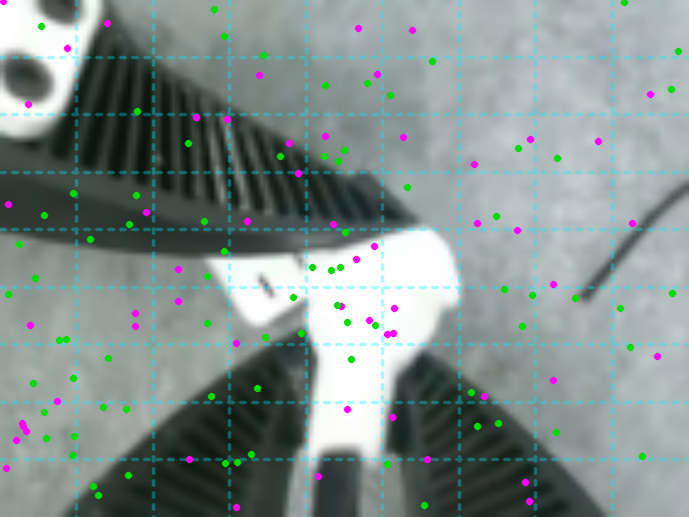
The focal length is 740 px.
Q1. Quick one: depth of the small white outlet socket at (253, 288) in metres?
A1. About 0.209 m

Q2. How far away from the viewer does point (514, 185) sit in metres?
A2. About 0.245 m

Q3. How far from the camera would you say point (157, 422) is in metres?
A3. About 0.219 m

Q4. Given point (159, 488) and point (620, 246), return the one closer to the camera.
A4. Point (159, 488)

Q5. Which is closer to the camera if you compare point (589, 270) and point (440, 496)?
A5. Point (440, 496)

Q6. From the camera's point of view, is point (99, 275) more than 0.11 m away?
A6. Yep

